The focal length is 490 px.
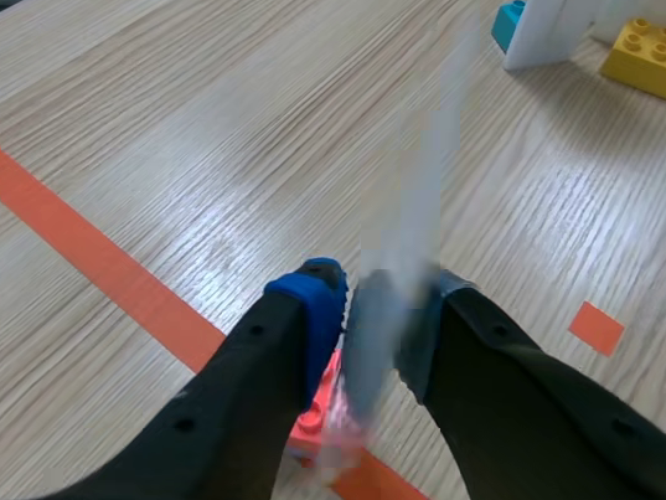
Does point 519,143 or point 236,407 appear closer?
point 236,407

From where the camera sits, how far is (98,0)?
12.57 inches

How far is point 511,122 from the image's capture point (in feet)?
0.926

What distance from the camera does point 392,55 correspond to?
1.002 ft

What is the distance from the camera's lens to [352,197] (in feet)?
0.816

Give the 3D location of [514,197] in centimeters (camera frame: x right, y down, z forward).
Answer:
(9.4, -2.7, 25.5)

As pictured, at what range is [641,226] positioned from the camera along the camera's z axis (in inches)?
9.84

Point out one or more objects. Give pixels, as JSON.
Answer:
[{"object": "small block", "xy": [324, 428]}]

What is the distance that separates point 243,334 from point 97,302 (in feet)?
0.491

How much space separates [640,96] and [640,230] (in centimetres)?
10.3

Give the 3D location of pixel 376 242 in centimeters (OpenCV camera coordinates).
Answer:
(2.1, -0.4, 23.6)

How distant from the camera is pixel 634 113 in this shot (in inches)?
11.47

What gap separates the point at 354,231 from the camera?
9.40 inches

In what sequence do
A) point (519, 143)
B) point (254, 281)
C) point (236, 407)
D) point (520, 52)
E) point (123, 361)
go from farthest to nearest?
point (520, 52) → point (519, 143) → point (254, 281) → point (123, 361) → point (236, 407)

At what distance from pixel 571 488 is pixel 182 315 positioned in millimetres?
175

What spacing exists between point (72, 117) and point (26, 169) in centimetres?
4.0

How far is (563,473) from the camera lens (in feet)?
0.226

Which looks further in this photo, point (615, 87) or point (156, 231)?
point (615, 87)
